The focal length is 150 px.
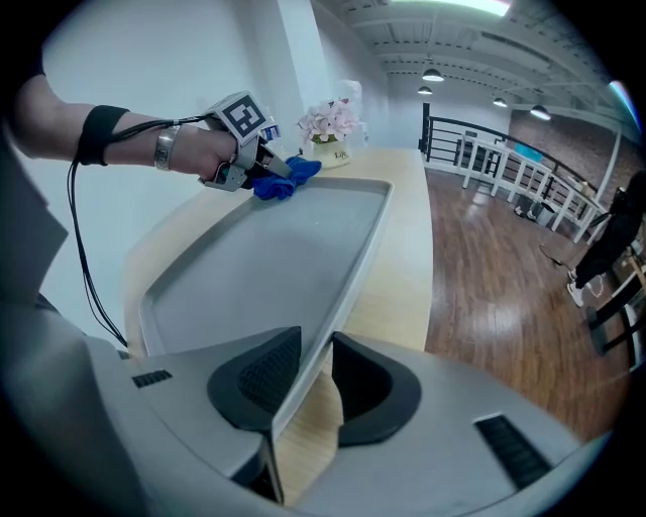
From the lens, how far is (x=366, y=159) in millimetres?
473

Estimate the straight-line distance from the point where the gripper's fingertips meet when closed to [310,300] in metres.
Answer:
0.031

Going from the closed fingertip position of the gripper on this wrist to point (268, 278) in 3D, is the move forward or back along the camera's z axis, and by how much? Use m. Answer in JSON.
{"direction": "forward", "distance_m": 0.046}

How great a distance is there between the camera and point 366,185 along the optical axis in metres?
0.255

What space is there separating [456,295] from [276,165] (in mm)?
1218

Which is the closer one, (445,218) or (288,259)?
(288,259)

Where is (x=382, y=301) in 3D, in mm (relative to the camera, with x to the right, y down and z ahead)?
(59, 43, 134)

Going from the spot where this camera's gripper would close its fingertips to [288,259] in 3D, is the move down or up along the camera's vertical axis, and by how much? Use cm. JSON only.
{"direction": "up", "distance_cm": 5.0}

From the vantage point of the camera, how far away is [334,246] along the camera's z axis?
0.164 m

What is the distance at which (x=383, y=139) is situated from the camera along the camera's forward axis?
3.195 metres

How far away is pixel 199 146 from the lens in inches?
6.18

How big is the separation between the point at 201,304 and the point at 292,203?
216mm

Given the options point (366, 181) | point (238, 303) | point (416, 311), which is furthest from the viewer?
point (366, 181)

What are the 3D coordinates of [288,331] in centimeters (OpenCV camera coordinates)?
(-2.1, 5.1, 9.6)

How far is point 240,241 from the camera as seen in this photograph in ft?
0.659

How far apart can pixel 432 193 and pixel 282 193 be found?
7.303 ft

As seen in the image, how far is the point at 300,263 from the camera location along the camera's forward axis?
0.157 metres

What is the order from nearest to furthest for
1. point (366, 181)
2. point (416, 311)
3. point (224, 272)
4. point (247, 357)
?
point (247, 357) < point (416, 311) < point (224, 272) < point (366, 181)

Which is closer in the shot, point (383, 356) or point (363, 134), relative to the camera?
point (383, 356)

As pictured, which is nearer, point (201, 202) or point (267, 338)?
point (267, 338)

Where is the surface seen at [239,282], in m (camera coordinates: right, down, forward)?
(-0.087, 0.029, 0.154)

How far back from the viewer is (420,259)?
0.519 feet

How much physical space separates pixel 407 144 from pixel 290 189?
456.5 cm

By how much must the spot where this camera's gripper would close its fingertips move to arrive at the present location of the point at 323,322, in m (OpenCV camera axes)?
(0.010, 0.003, 0.016)

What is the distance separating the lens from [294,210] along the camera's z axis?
9.08 inches

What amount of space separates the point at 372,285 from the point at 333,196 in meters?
0.182

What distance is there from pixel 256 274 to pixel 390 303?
13.8 centimetres
